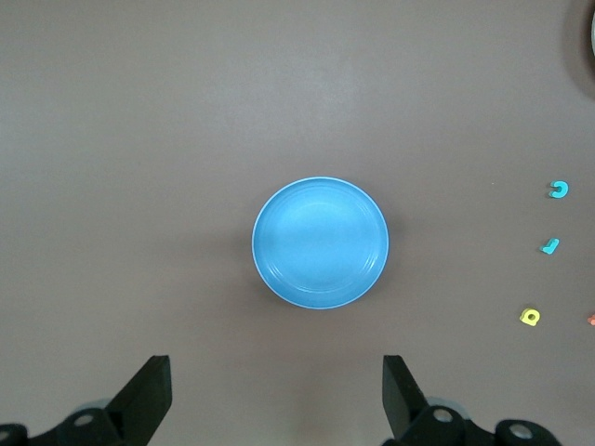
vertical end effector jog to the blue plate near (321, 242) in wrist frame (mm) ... up 6
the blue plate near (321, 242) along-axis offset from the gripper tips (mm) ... 375
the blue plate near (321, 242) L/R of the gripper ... right
